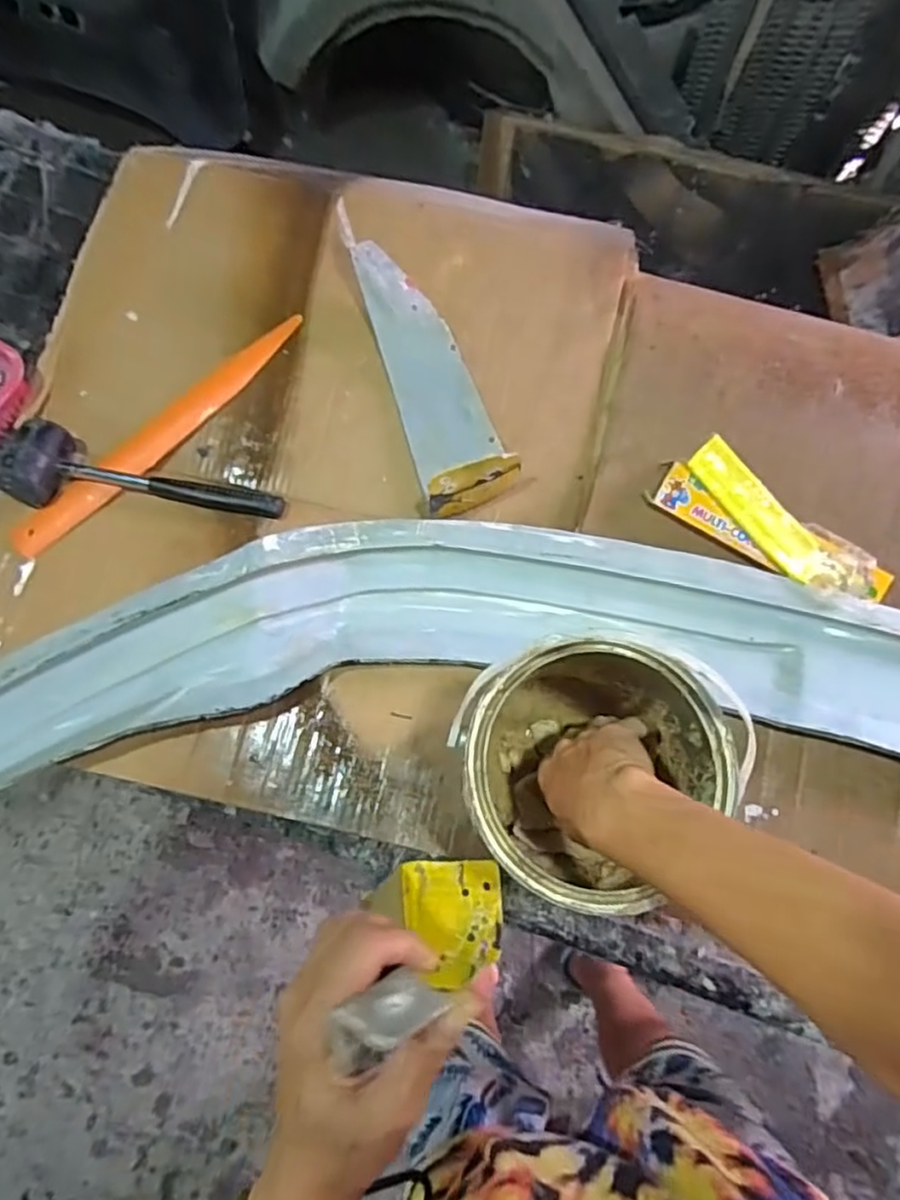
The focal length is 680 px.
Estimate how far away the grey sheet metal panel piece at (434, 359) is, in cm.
65.4
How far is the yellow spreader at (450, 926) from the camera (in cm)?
55.5
